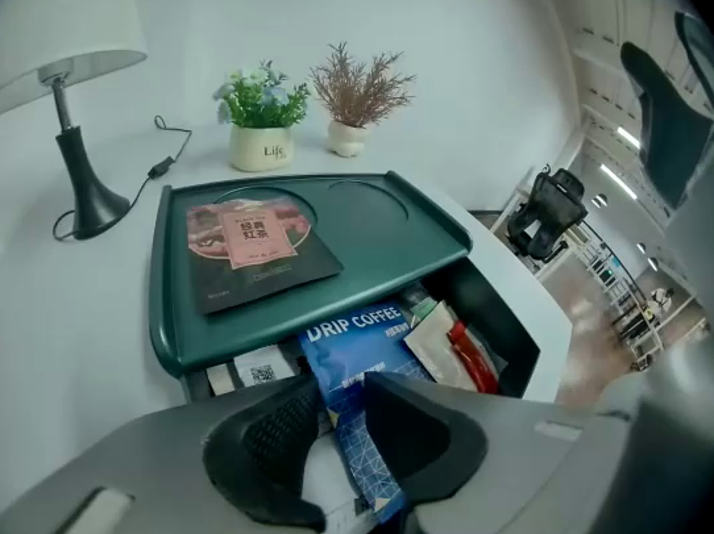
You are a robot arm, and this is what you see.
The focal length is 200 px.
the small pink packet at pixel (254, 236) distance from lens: 11.6 centimetres
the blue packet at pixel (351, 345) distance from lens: 11.8 centimetres
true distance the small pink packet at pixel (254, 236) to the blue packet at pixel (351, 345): 9.0 centimetres
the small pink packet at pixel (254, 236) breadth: 3.6 centimetres
